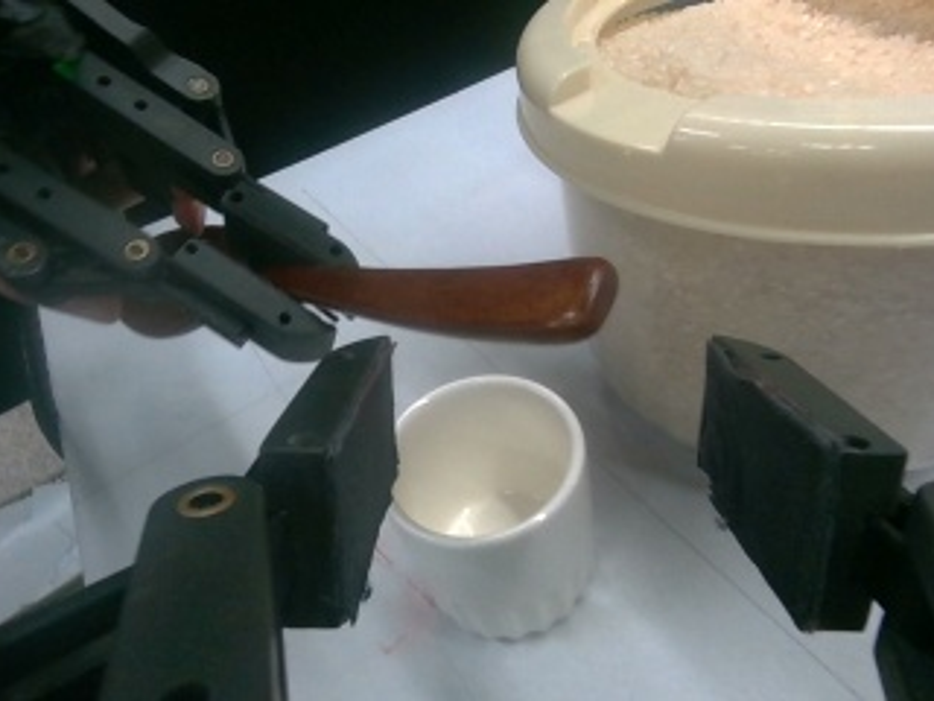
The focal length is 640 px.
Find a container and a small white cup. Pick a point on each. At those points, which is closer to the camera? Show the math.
Container: pixel (874, 235), depth ≈ 13.6 cm
Small white cup: pixel (491, 512), depth ≈ 24.5 cm
Compare the depths: 13.6 < 24.5
Answer: container
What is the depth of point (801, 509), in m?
0.076
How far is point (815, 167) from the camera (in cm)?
13.2
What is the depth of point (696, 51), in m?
0.182
